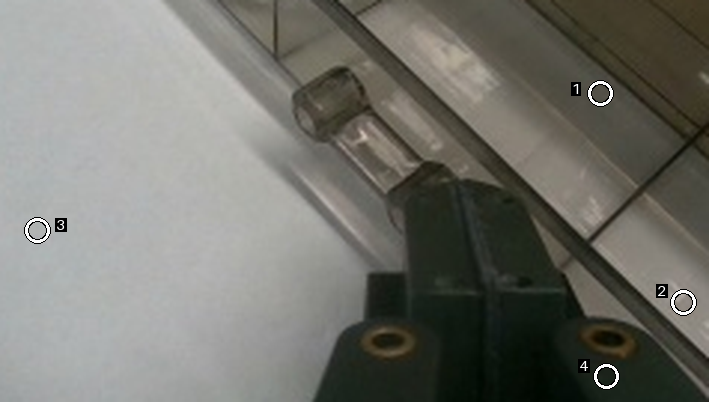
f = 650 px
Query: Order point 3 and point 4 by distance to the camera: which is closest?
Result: point 4
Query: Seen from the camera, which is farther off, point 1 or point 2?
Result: point 1
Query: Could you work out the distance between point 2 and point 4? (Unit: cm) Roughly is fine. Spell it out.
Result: eight centimetres
